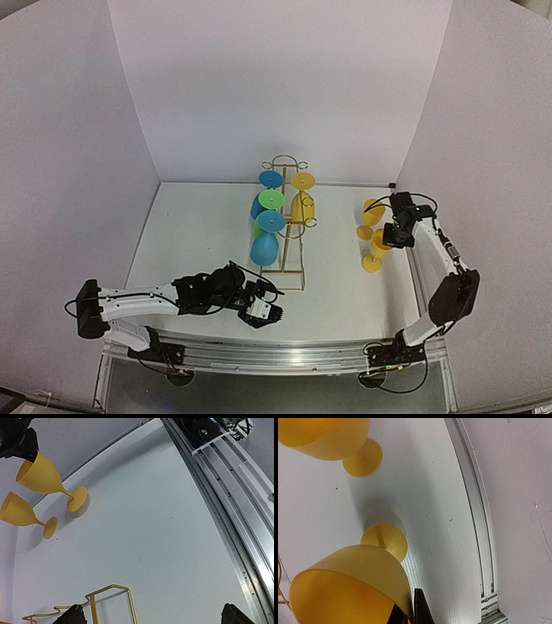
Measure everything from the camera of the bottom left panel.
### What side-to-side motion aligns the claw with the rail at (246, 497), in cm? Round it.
right by 15

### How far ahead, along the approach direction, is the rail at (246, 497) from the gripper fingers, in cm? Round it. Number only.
21

